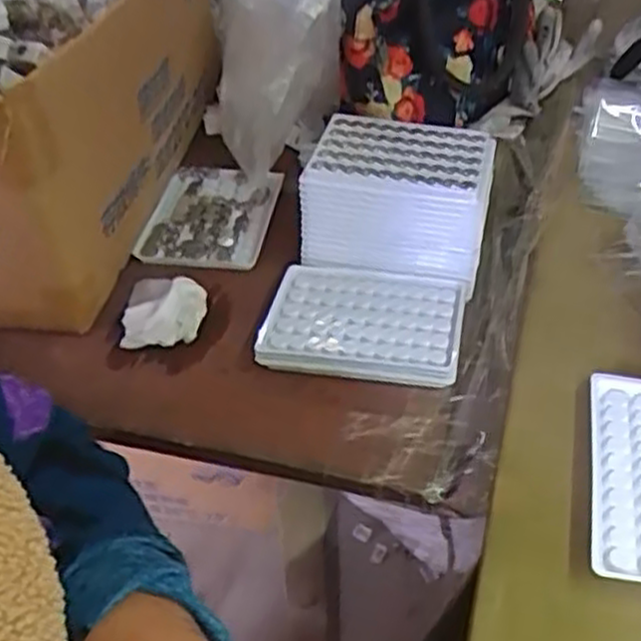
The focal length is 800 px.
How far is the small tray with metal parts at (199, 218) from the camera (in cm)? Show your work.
Edges: (134, 256), (283, 174)
Actual size ≈ 13.7 cm
Size in the image = √((283 - 134)² + (256 - 174)²) = 170 px
Distance = focal length · actual size / size in the image = 800 · 13.7 / 170 = 64.5 cm
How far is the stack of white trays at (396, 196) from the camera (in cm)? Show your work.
Edges: (298, 181), (487, 213)
Actual size ≈ 14.0 cm
Size in the image = √((487 - 298)² + (213 - 181)²) = 192 px
Distance = focal length · actual size / size in the image = 800 · 14.0 / 192 = 58.3 cm
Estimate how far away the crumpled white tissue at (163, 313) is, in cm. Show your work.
Edges: (123, 311), (207, 311)
Actual size ≈ 5.7 cm
Size in the image = 207 - 123 = 84 px
Distance = focal length · actual size / size in the image = 800 · 5.7 / 84 = 54.3 cm
